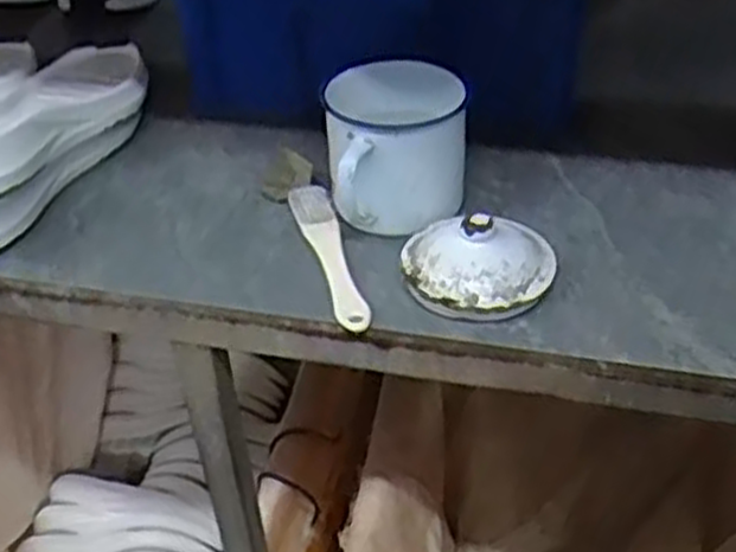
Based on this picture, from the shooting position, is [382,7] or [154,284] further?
[382,7]

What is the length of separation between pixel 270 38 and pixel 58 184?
207 millimetres

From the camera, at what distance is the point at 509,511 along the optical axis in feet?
3.750

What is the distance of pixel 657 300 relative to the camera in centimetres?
61.6

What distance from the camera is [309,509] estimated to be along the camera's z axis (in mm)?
1074

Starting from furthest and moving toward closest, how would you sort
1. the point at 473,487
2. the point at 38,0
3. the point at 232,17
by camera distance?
1. the point at 473,487
2. the point at 38,0
3. the point at 232,17

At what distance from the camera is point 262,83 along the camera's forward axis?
80.5 cm

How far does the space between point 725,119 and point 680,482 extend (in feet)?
1.511

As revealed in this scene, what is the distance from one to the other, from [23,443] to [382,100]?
825mm

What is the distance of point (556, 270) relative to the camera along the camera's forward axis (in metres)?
0.635

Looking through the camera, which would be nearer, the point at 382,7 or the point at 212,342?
the point at 212,342

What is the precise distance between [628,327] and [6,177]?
17.08 inches

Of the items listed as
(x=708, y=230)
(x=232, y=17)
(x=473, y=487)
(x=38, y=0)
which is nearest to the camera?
(x=708, y=230)

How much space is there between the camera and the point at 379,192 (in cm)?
65.7

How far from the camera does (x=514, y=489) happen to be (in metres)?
1.126

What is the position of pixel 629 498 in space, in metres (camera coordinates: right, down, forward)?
(0.316, 0.268, 1.129)

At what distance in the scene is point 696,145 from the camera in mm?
891

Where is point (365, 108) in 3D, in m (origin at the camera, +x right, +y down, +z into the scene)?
(-0.002, -0.128, 0.718)

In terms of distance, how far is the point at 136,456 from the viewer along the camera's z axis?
1431 millimetres

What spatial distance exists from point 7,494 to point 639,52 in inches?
38.21

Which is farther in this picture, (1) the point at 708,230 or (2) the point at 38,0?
(2) the point at 38,0

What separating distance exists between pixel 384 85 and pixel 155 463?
33.62 inches

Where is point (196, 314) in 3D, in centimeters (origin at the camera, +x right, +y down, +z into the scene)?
(-11.8, 2.6, 64.4)
